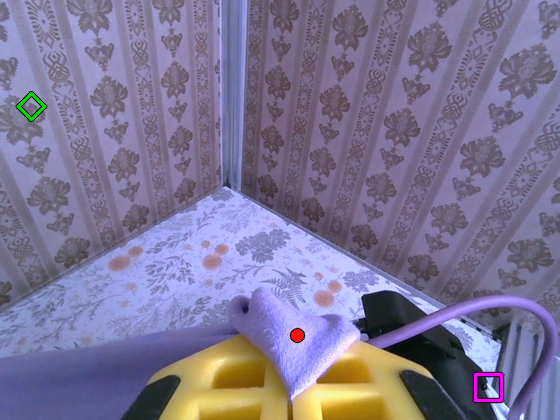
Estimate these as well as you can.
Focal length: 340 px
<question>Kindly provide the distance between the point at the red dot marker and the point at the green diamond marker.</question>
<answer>As the crow flies, the point at the red dot marker to the point at the green diamond marker is 23.0 inches.</answer>
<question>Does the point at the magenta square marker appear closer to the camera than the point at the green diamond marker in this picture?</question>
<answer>Yep</answer>
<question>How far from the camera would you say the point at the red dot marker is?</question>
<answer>As far as I can tell, the point at the red dot marker is 3.1 inches from the camera.</answer>
